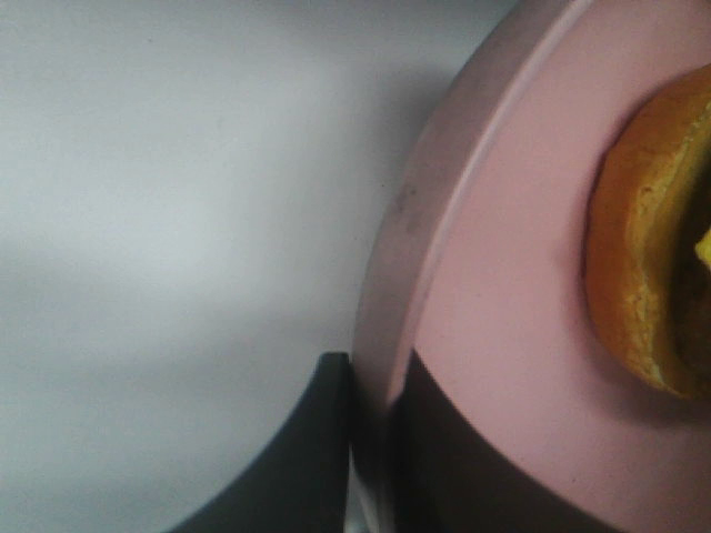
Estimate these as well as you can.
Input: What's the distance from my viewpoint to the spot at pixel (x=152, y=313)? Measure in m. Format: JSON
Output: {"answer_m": 0.182}
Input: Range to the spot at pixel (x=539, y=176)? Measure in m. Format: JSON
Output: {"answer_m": 0.131}
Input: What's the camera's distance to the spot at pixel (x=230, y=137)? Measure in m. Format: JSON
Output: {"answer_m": 0.191}
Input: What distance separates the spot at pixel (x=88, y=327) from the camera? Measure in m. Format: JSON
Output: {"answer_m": 0.172}
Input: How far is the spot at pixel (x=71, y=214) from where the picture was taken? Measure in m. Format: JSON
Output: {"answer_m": 0.166}
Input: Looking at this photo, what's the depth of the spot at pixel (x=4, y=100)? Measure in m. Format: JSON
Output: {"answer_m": 0.153}
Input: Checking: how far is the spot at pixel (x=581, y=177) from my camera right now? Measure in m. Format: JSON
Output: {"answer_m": 0.140}
